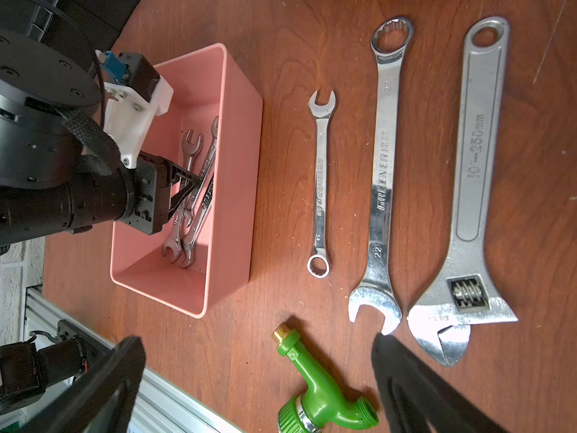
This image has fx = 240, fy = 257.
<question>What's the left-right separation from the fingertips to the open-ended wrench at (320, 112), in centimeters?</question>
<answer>right by 5.7 centimeters</answer>
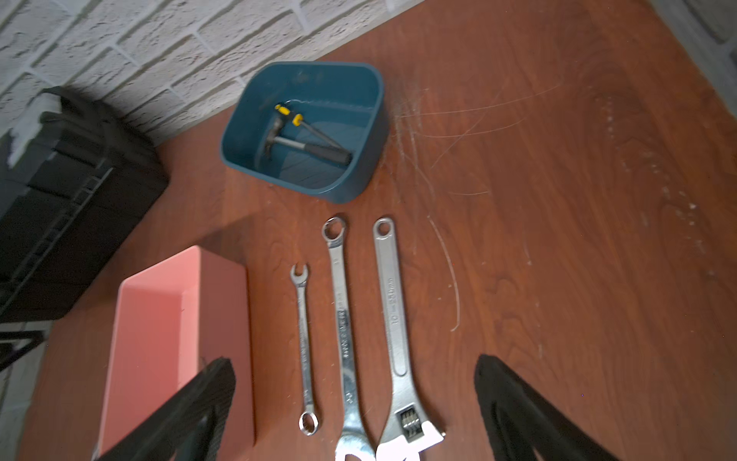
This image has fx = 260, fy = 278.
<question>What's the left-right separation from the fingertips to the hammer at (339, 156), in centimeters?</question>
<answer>left by 3.0 centimeters</answer>
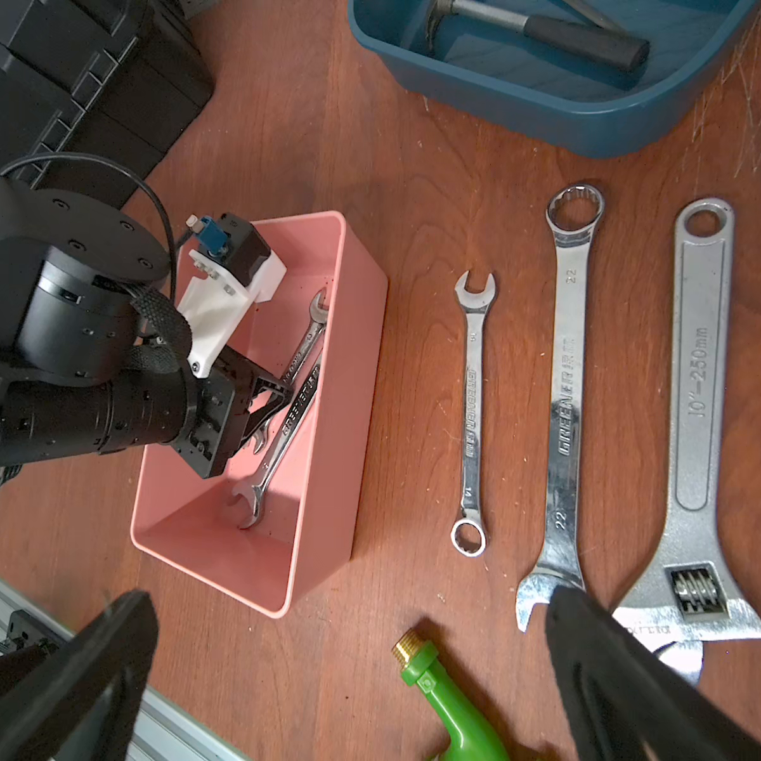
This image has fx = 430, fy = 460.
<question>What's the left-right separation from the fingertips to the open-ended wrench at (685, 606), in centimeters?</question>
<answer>right by 16.3 centimeters</answer>
